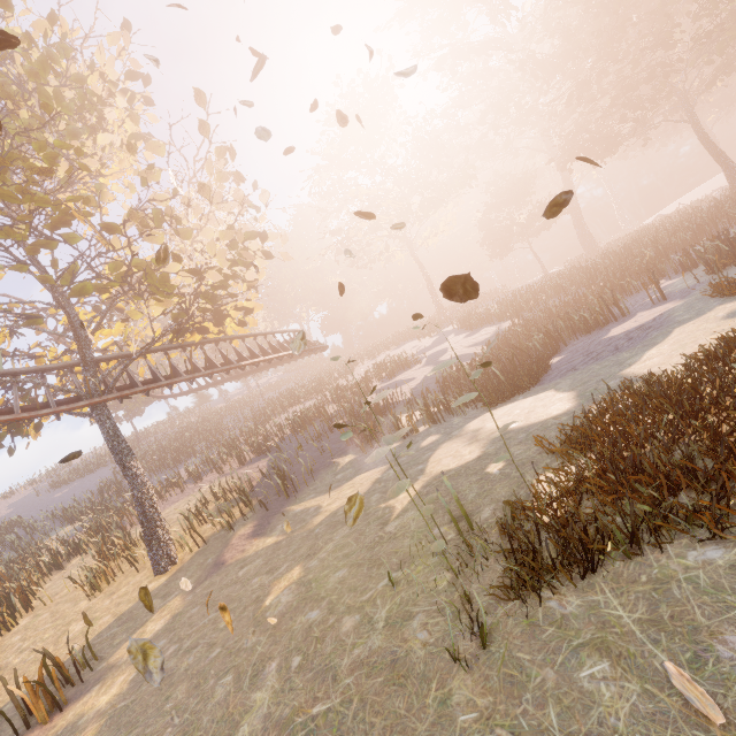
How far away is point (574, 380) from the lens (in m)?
10.0

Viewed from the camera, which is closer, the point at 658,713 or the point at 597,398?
the point at 658,713

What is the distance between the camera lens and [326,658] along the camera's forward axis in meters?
4.53

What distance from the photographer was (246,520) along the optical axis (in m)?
13.7

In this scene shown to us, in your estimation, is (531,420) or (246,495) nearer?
(531,420)

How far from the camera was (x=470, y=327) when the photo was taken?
1133 inches

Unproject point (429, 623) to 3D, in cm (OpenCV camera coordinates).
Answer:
(69, 287, 413)

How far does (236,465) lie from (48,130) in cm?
1717

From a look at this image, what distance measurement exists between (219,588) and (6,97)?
16346mm

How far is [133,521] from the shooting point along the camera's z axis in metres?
19.8

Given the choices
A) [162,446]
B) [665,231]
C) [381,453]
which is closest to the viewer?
[381,453]

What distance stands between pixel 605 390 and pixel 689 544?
5336 millimetres

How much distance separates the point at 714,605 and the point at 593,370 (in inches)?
320

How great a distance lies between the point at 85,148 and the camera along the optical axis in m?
15.2

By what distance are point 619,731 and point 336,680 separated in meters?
2.85

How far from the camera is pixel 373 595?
17.2ft

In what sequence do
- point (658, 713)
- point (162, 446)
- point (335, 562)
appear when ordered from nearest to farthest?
point (658, 713) < point (335, 562) < point (162, 446)

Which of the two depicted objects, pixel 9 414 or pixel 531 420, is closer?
pixel 531 420

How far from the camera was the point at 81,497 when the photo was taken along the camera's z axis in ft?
109

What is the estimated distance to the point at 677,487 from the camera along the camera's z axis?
3.89 m

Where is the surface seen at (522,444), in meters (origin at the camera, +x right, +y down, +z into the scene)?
(3.19, 1.57, 7.58)

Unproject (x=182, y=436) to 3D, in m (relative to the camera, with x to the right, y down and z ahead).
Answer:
(-20.61, 7.59, 40.84)

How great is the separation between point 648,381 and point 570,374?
163 inches
